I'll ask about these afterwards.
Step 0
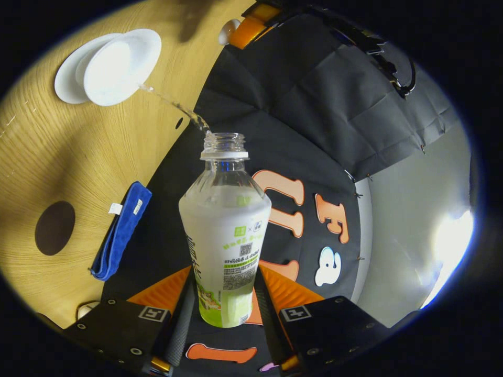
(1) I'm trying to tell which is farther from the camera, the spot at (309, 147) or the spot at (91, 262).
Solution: spot at (309, 147)
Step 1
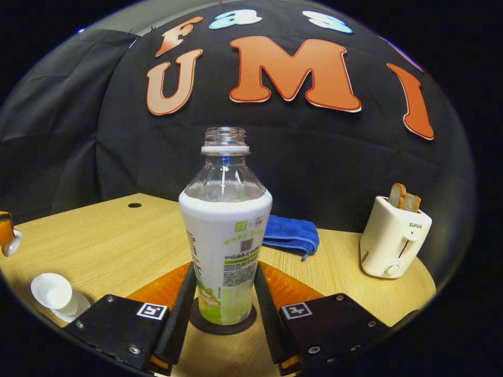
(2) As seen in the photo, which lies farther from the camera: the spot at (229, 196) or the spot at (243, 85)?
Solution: spot at (243, 85)
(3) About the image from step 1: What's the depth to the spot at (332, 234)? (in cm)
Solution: 40.6
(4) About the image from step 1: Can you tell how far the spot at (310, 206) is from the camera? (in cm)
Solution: 40.6
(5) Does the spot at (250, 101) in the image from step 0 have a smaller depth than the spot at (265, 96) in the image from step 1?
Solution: no
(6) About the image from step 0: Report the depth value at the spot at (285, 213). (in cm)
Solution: 63.2
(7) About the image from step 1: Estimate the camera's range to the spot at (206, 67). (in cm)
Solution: 35.8
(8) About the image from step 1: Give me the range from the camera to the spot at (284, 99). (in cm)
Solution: 33.6
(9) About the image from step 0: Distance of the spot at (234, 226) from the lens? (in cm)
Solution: 7.8
